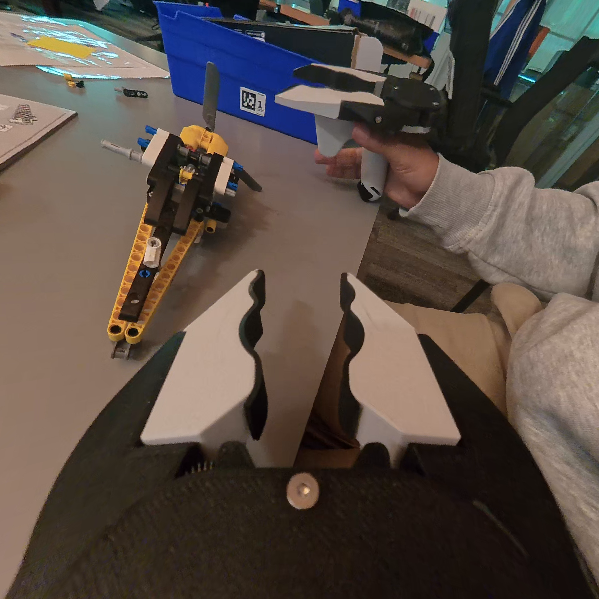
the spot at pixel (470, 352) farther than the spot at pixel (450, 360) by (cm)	15.8
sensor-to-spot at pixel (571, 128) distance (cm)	300.4
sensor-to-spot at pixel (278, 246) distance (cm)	25.9
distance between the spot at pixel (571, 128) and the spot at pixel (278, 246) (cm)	450.5
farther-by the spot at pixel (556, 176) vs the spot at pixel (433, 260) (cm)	125.3
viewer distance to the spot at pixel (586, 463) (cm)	14.0
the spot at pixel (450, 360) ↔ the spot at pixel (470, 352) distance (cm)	19.3
